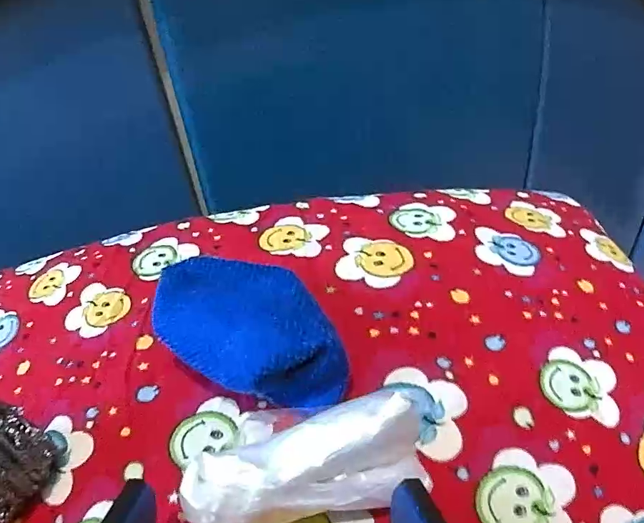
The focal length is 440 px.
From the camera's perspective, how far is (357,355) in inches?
6.79

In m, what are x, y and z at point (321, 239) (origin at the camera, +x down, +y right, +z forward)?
(-0.012, 0.000, 0.238)

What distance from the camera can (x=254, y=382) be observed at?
5.21 inches

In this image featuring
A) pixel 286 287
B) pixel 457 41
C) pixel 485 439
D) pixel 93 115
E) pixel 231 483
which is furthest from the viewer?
pixel 457 41

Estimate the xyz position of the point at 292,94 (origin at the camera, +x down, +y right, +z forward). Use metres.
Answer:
(-0.183, -0.027, 0.453)

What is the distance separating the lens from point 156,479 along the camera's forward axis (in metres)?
0.132

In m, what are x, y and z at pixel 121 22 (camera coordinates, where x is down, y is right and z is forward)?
(-0.248, -0.180, 0.353)

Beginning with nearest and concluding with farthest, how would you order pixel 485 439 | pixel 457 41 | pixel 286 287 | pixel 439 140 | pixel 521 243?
pixel 485 439 → pixel 286 287 → pixel 521 243 → pixel 457 41 → pixel 439 140

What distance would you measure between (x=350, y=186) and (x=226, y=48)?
0.224 m

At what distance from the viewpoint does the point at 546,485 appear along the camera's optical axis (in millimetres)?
120

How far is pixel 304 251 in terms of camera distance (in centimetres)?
23.0

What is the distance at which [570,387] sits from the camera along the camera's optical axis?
0.498 feet

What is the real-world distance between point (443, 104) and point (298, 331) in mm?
457

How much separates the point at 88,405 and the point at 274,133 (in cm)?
37.7

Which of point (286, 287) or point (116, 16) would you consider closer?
point (286, 287)

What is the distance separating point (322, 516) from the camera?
120 mm

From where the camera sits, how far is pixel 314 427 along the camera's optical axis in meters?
0.113

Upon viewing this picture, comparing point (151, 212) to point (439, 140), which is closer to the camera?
point (151, 212)

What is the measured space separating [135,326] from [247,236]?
0.083 metres

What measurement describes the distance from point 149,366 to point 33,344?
80mm

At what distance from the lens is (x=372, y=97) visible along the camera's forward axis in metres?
0.480

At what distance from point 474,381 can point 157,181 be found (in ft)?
1.351

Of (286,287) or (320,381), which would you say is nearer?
(320,381)
